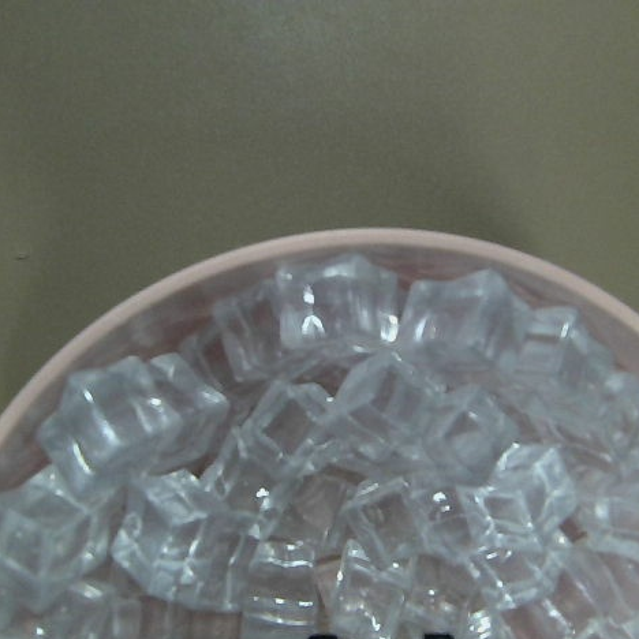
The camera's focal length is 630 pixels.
narrower than 7 cm, the ice at x=342, y=299? (yes/no)
Yes.
